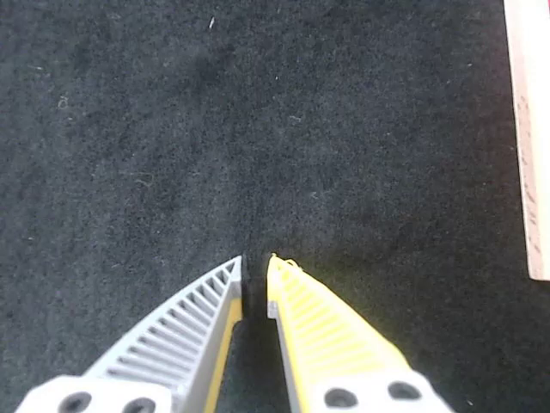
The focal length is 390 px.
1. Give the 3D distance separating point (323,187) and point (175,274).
about 6.2 cm
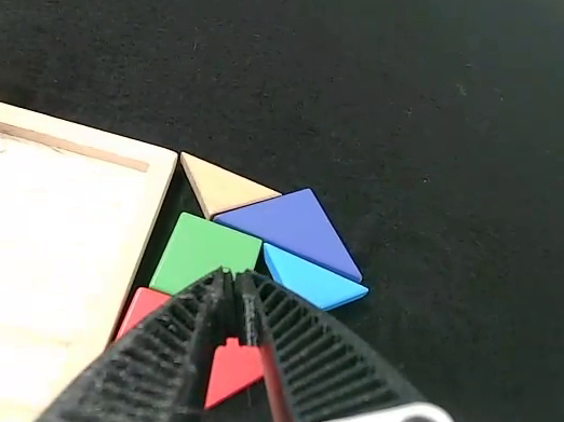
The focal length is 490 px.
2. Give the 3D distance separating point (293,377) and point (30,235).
about 13.5 cm
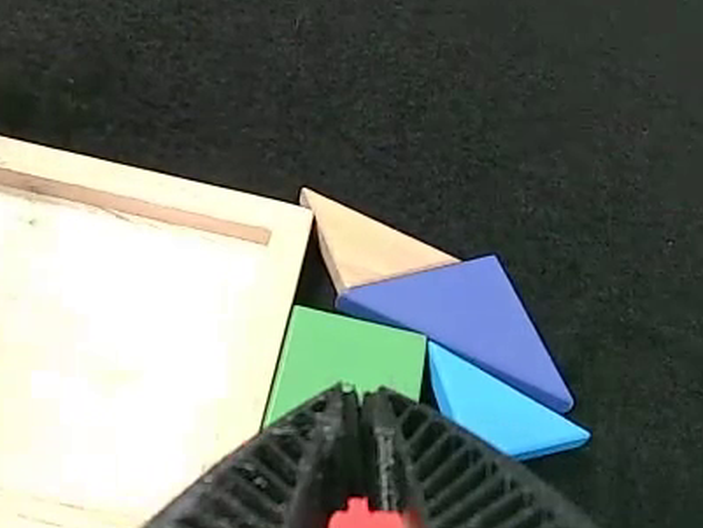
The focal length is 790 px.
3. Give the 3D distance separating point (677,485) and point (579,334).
about 4.7 cm
